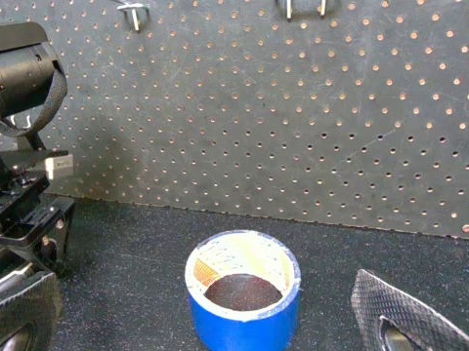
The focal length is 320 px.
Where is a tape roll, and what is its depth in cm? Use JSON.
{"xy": [239, 253], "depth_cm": 29.3}
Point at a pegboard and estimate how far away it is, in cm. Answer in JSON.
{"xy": [335, 118], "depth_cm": 31.4}
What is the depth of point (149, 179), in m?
0.414
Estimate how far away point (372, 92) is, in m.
0.294
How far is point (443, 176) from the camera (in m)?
0.305
